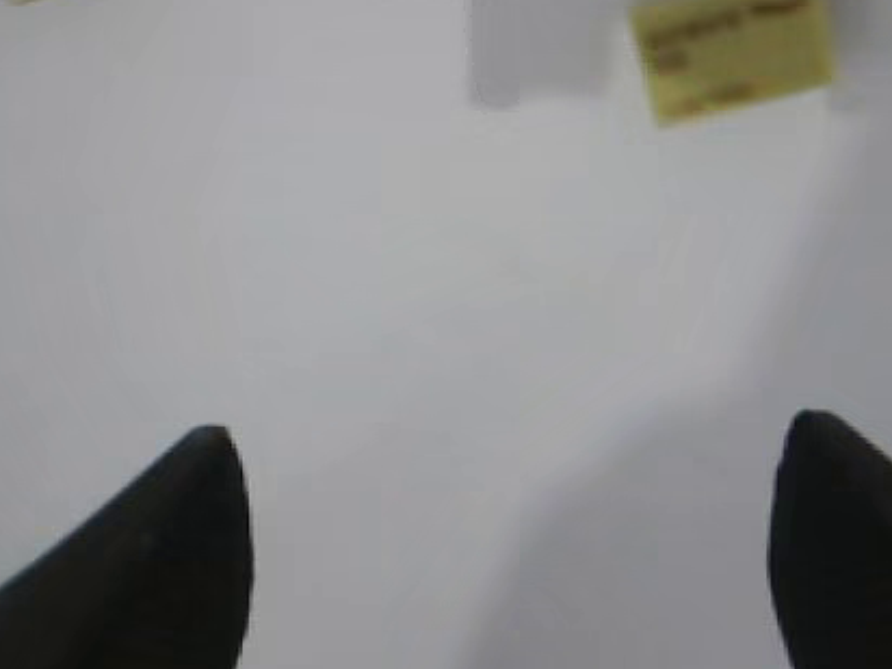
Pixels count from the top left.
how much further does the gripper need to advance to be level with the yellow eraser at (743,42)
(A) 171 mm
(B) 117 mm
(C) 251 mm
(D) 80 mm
(D)
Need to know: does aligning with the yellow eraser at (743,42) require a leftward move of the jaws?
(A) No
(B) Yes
(A)
